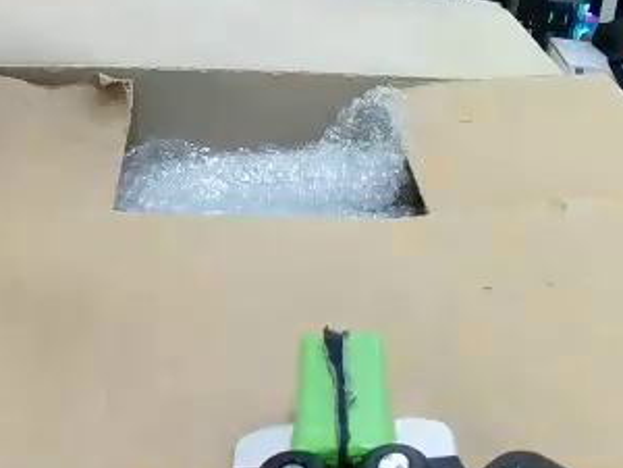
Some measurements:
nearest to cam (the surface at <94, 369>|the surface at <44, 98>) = the surface at <94, 369>
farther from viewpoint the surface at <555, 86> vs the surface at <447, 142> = the surface at <555, 86>
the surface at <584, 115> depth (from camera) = 31.9 cm
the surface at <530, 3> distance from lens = 210.1 cm
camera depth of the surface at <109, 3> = 39.7 cm
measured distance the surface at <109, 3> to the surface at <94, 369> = 29.2 cm
